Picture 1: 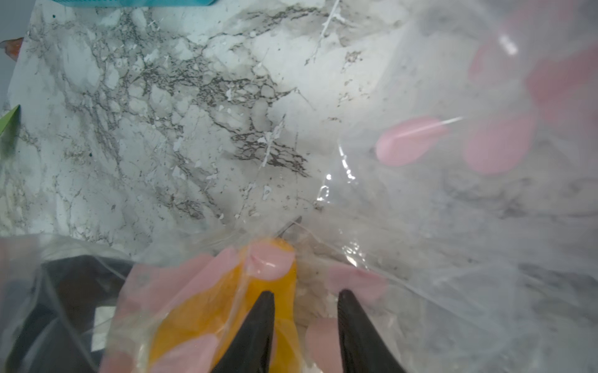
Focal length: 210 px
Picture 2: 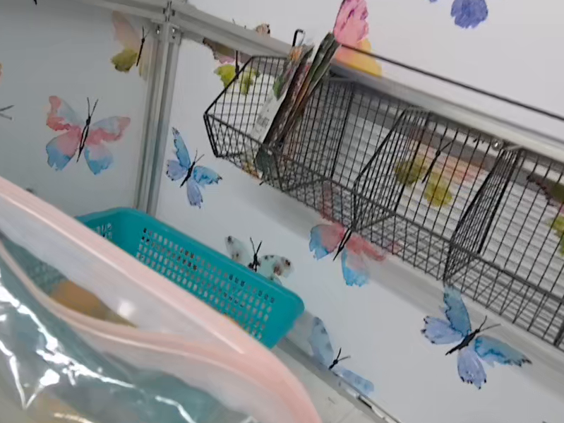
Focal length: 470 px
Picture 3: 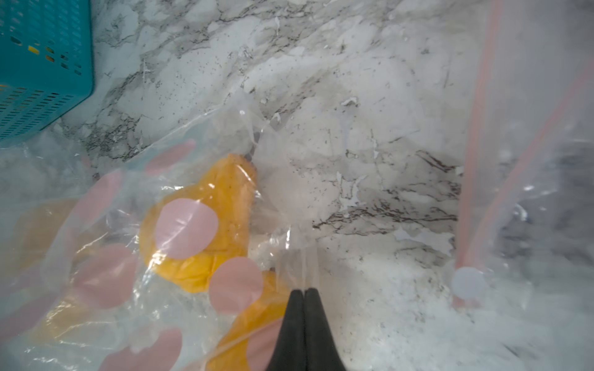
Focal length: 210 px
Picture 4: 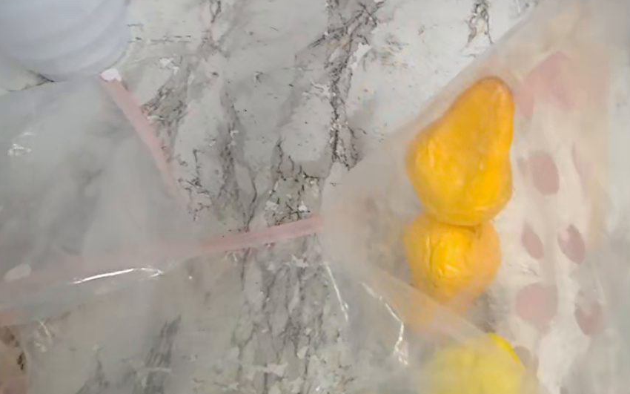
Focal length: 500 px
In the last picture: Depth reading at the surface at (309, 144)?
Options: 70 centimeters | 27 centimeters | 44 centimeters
44 centimeters
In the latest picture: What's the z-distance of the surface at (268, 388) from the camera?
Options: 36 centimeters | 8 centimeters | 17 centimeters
36 centimeters
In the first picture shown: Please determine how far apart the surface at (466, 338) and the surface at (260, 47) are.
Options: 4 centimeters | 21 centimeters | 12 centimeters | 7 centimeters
21 centimeters
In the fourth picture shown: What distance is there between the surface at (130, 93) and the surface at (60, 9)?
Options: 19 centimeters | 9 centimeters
9 centimeters
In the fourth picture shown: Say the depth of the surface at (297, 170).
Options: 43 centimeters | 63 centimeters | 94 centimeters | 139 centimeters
43 centimeters
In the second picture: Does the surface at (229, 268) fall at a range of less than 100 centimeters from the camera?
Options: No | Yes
Yes
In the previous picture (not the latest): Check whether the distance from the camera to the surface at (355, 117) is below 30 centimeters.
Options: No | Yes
Yes
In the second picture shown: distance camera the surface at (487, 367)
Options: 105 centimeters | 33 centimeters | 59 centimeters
59 centimeters
